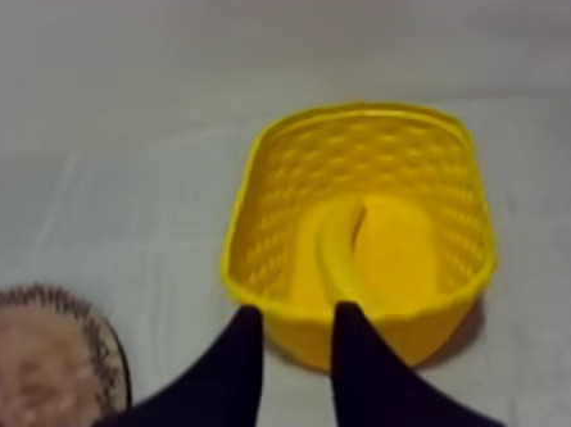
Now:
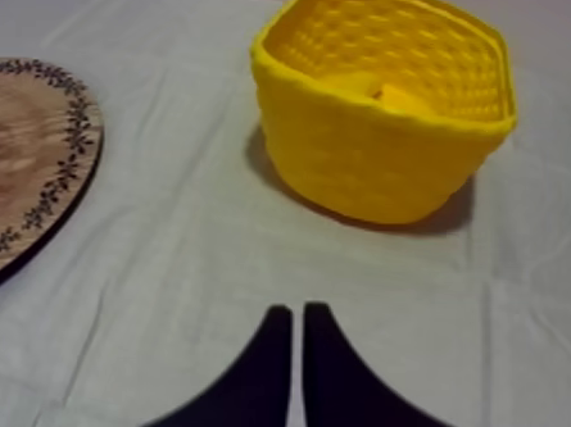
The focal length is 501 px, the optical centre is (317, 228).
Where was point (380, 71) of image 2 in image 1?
[356, 185]
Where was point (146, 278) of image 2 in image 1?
out of view
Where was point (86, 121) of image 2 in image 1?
[104, 346]
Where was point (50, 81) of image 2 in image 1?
[57, 307]
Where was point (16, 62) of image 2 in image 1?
[18, 290]
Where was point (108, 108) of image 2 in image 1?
[118, 320]
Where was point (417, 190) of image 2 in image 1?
[419, 345]
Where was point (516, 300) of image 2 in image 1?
[541, 397]
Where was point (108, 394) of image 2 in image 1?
out of view
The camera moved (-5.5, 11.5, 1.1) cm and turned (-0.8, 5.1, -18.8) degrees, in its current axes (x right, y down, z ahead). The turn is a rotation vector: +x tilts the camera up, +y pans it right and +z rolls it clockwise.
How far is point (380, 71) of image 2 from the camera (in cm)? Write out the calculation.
Same point in image 1: (356, 185)
Lens distortion: too large to triangulate
Depth ≈ 47.8 cm
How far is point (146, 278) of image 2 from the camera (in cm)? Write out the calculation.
Same point in image 1: out of view, so can't triangulate
Depth ≈ 30.2 cm
